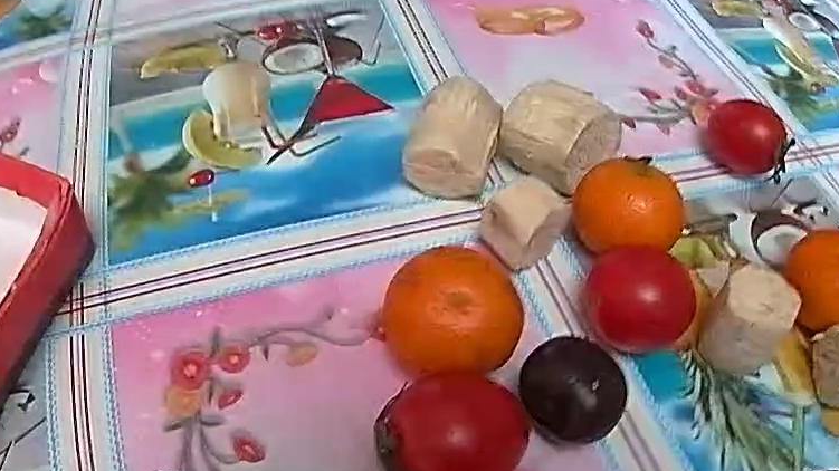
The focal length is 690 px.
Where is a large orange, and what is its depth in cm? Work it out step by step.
Location: (626, 203)
Opposite edges: (572, 208), (682, 201)
Apparent size = √((682 - 572)² + (208 - 201)²) = 110 px
Actual size ≈ 3.4 cm
Depth = focal length · actual size / apparent size = 690 · 3.4 / 110 = 21.3 cm
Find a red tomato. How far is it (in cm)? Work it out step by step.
Location: (638, 294)
Opposite edges: (582, 299), (695, 299)
Apparent size = 695 - 582 = 113 px
Actual size ≈ 3.2 cm
Depth = focal length · actual size / apparent size = 690 · 3.2 / 113 = 19.5 cm
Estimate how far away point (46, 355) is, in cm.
16.7
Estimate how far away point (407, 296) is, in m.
0.170
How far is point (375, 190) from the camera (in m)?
0.226
